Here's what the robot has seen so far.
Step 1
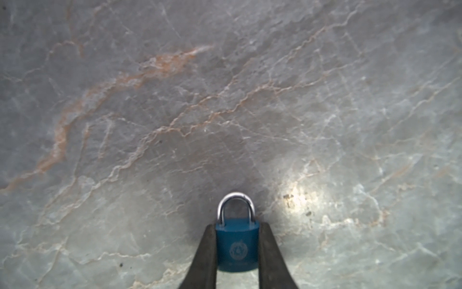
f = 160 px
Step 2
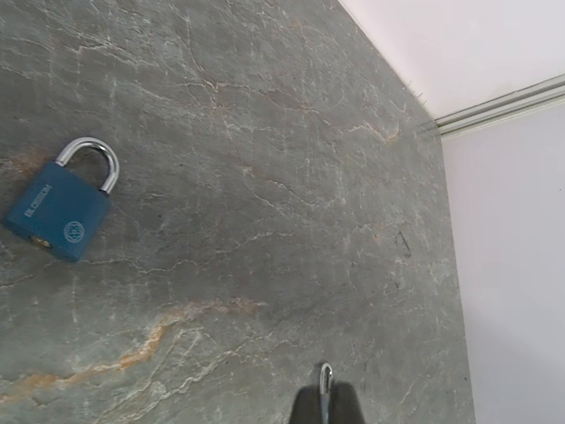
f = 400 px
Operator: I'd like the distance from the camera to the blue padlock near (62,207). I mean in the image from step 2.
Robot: 7.9 in, roughly.
